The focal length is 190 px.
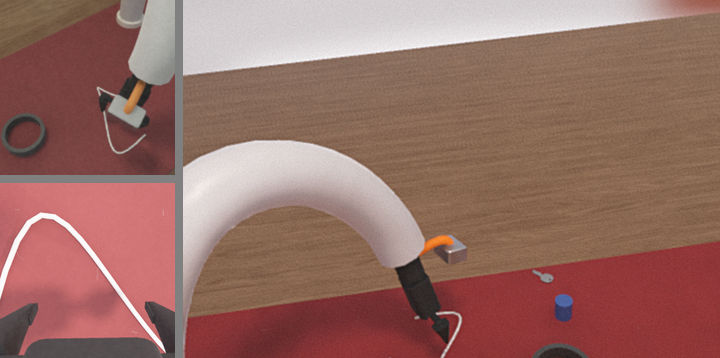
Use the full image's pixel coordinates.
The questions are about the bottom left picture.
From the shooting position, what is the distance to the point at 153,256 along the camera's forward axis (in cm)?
15.4

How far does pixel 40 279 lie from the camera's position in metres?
0.142

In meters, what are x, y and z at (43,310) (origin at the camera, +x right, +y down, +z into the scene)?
(-0.033, 0.030, 0.148)

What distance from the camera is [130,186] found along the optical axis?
0.453 feet

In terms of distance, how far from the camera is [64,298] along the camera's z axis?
14.9 centimetres

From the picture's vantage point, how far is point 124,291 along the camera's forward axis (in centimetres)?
15.6

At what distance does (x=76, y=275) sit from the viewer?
146mm

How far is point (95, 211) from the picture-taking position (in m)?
0.138

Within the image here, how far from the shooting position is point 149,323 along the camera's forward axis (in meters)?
0.167

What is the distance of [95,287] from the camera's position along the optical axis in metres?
0.151

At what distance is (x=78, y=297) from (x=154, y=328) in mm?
74

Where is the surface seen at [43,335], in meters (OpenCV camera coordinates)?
(-0.034, 0.050, 0.153)

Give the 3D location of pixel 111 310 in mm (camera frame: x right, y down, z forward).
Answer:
(19, 32, 158)
